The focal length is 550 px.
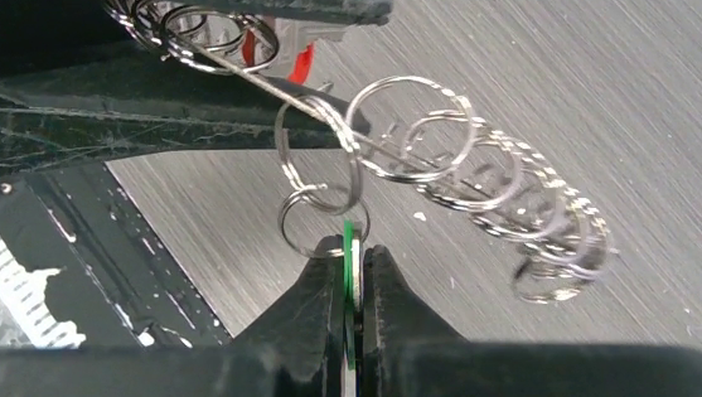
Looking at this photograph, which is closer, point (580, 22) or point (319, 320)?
point (319, 320)

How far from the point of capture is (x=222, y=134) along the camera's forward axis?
0.116 metres

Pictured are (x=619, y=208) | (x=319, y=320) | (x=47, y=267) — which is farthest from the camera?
(x=619, y=208)

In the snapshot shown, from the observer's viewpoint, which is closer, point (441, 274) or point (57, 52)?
point (57, 52)

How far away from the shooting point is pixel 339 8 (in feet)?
0.350

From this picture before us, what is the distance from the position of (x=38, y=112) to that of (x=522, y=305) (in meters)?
0.445

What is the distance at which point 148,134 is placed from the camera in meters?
0.113

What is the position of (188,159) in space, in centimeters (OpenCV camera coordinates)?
(-14.4, -3.5, 49.0)

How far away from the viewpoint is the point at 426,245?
48.6 cm

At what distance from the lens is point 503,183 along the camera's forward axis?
10.0cm

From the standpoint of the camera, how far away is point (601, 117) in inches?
20.35

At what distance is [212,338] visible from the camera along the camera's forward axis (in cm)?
46.3

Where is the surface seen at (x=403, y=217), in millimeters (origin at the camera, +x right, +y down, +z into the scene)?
(48, 17, 489)

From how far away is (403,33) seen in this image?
1.715 ft

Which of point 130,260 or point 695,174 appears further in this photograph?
point 695,174

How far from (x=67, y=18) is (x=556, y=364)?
0.136 m

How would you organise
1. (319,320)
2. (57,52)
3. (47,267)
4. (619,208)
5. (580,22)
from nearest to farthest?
(319,320) → (57,52) → (47,267) → (619,208) → (580,22)

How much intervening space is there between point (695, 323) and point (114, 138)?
0.534 metres

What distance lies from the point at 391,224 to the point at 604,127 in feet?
0.749

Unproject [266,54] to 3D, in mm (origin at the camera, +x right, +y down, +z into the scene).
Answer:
(-18, -31, 118)

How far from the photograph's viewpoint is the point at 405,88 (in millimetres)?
511

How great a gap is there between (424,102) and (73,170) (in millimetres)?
319

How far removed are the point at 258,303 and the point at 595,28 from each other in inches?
16.53
